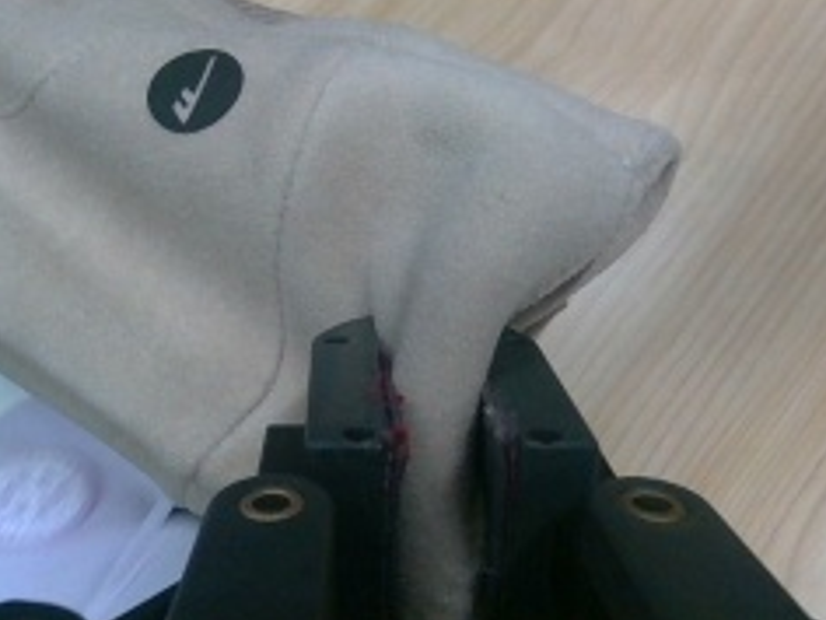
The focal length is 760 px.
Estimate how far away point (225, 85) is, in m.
0.123
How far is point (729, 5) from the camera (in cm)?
29.8
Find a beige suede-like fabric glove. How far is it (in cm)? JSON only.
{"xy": [152, 176], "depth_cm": 12.1}
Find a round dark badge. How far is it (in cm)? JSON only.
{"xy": [201, 82], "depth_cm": 12.3}
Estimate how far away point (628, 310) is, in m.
0.255
